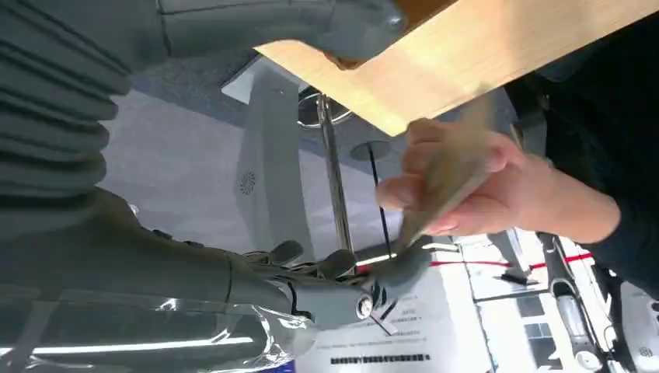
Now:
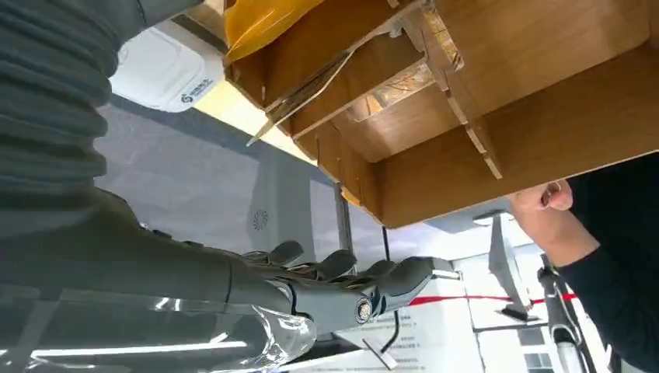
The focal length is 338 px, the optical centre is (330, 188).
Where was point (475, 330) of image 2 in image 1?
[475, 301]
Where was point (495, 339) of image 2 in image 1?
[495, 310]
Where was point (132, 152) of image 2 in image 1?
[113, 125]
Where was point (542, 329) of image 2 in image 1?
[541, 297]
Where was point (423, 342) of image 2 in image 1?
[424, 314]
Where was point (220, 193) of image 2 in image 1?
[210, 169]
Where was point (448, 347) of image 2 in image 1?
[449, 318]
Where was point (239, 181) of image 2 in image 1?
[229, 154]
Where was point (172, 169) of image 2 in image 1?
[158, 143]
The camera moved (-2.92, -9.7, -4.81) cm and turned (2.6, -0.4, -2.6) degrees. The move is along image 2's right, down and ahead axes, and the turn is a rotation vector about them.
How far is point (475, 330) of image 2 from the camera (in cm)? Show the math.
Same point in image 1: (475, 301)
Lens distortion: small
Corrected for the turn = (475, 301) rotated by (-2.6, 0.4, 2.6) degrees = (475, 325)
Disparity in y = 325 - 330 = -5 px, too small to triangulate
Estimated depth ≈ 556.7 cm
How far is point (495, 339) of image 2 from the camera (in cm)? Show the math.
Same point in image 1: (495, 310)
Lens distortion: small
Corrected for the turn = (495, 310) rotated by (-2.6, 0.4, 2.6) degrees = (495, 336)
Disparity in y = 336 - 339 = -3 px, too small to triangulate
Estimated depth ≈ 542.3 cm
